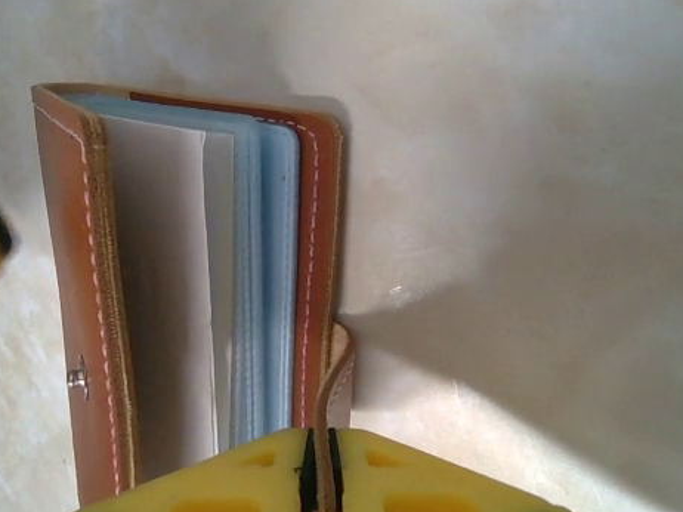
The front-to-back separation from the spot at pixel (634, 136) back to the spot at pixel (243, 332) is 2.8 cm.
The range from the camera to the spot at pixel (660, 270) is 8.2 cm.
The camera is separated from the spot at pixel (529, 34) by 8.3 cm.
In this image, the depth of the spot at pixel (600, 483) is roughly 9.6 cm.
